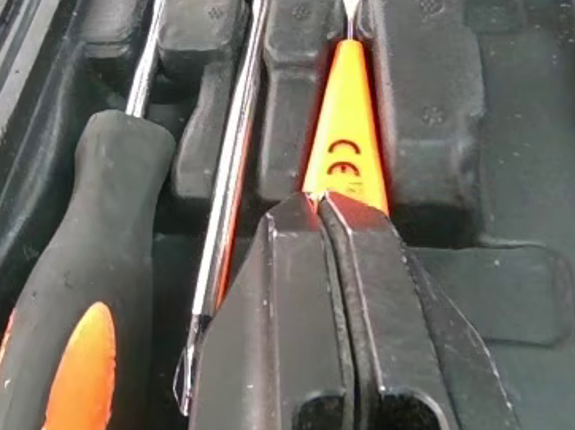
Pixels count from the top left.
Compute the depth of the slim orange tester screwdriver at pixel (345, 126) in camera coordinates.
11.3 centimetres
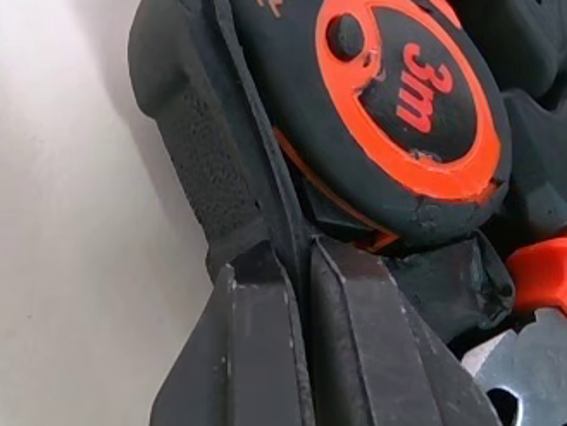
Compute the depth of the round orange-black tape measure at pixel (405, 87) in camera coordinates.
12.3 centimetres
